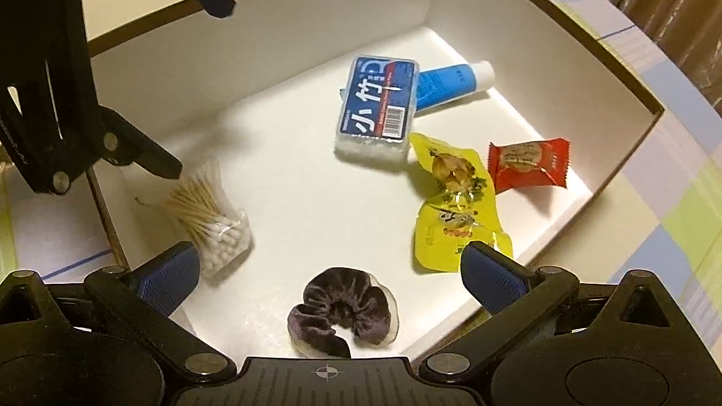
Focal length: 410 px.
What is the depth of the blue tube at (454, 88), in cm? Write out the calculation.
True size ≈ 3.1 cm
Opposite edges: (450, 65), (457, 101)
Apparent size = √((457 − 450)² + (101 − 65)²) = 37 px
Distance from the camera = focal length × true size ÷ apparent size = 410 × 3.1 ÷ 37 = 34.4 cm
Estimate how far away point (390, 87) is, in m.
0.298
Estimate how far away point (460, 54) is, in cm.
37.3
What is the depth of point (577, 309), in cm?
7.1
